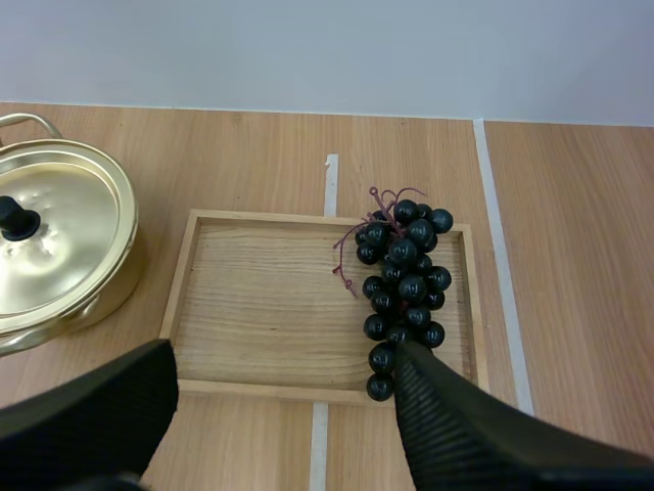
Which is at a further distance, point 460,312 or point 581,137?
point 581,137

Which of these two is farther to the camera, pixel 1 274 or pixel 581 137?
pixel 581 137

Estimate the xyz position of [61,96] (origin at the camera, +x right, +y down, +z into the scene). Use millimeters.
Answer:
(-306, -175, 448)

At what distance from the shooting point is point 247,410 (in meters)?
0.32

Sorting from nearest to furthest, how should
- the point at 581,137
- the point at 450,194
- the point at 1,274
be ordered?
1. the point at 1,274
2. the point at 450,194
3. the point at 581,137

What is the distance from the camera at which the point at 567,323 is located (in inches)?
13.67

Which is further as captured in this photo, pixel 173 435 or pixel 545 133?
pixel 545 133

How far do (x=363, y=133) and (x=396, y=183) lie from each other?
0.07m

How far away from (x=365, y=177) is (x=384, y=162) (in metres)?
0.03

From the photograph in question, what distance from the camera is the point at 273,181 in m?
0.41

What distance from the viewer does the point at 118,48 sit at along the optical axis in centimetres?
38.7

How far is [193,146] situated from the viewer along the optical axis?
0.43 meters

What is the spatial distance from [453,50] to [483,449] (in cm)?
39.2

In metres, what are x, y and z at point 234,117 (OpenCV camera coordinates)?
(-0.109, -0.151, 0.451)

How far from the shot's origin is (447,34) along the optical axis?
35.8 centimetres

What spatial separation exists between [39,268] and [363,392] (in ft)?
0.85

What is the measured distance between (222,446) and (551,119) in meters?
0.47

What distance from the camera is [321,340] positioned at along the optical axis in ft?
1.09

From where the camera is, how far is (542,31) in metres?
0.35

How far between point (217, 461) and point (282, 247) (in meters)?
0.18

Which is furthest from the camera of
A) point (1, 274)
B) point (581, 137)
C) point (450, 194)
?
point (581, 137)

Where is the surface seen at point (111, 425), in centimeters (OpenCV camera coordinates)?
(-4.7, 3.8, 8.4)

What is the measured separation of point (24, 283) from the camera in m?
0.28
